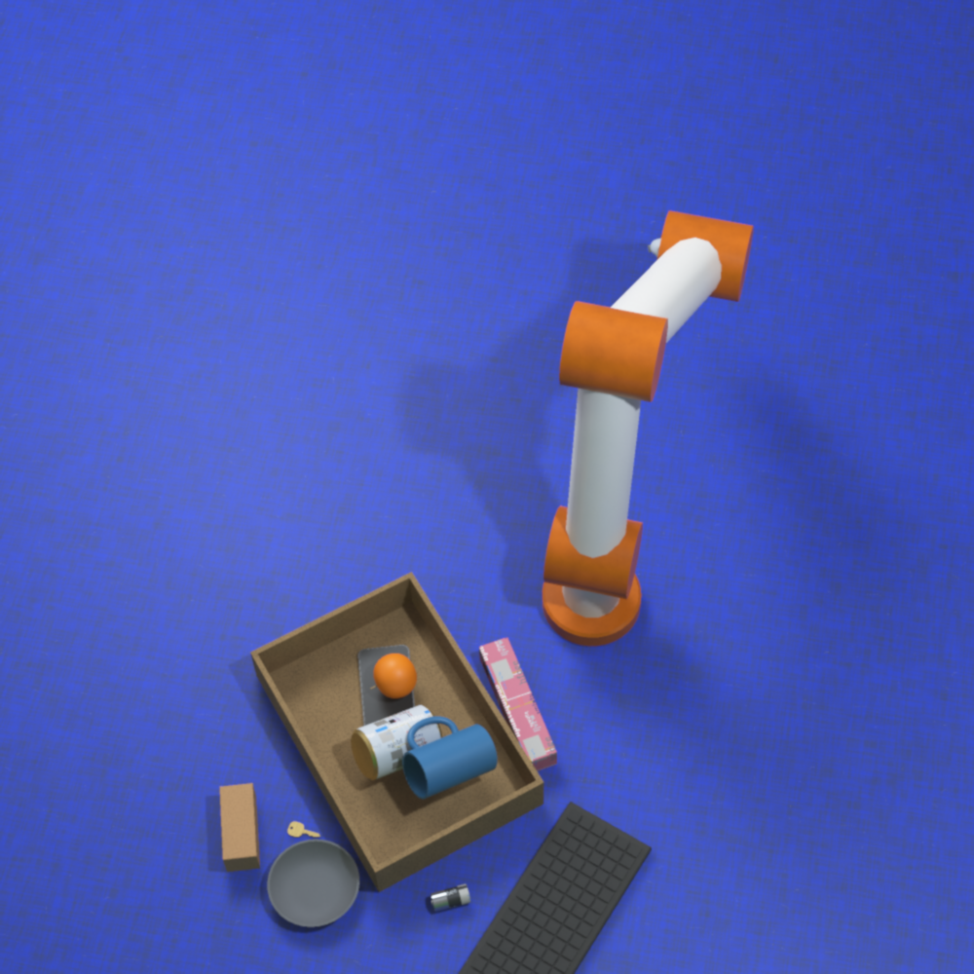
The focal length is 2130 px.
**Question:** Give the depth of the key near x=300, y=831 relative to the camera.
**Answer:** Depth: 295 centimeters.

**Question:** How far back from the lens is the bowl near x=313, y=882?
**Answer:** About 290 centimeters from the camera.

**Question:** How far is it from the mug near x=447, y=758 over to the key near x=300, y=831?
**Answer:** 24 centimeters

**Question:** how far away is the mug near x=447, y=758 from the camera in this shot
**Answer:** Around 288 centimeters.

**Question:** What distance separates the point at x=145, y=549 from the camera?
**Answer:** 319 centimeters or so.

**Question:** Quick check: how far is the bowl near x=313, y=882 from the battery near x=450, y=897?
**Answer:** Close to 19 centimeters.

